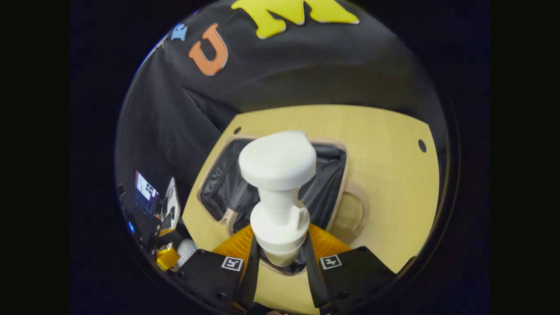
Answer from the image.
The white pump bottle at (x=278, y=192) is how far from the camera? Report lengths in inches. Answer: About 2.5 inches.
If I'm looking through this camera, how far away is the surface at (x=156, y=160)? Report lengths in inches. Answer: About 29.3 inches.
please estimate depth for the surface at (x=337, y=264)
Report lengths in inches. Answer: About 2.4 inches.
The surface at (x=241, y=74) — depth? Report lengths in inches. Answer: About 18.7 inches.
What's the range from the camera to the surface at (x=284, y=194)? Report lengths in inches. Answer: About 2.6 inches.
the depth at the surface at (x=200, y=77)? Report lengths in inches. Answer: About 17.0 inches.
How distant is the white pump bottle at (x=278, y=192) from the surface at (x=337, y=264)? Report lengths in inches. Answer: About 2.4 inches.
